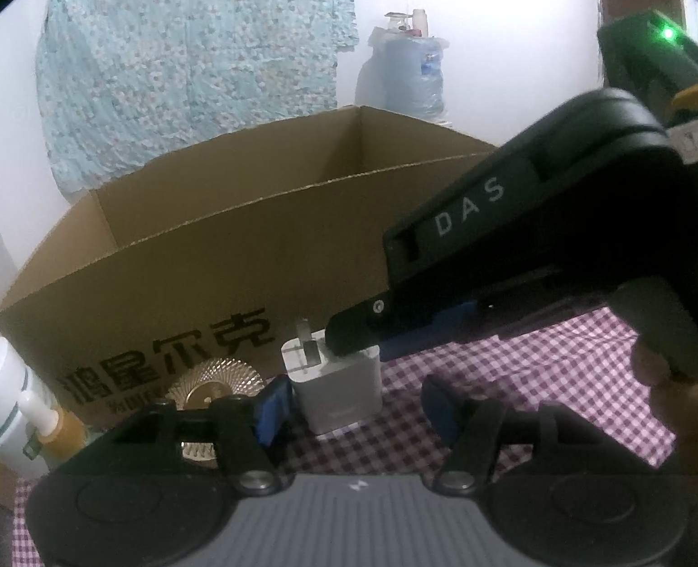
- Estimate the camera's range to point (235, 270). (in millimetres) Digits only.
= 163
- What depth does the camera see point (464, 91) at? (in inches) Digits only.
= 60.6
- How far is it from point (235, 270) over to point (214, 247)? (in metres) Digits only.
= 0.017
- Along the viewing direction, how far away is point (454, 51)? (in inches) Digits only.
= 54.7
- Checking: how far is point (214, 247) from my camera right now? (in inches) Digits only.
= 5.9
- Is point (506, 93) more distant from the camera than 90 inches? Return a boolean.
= False
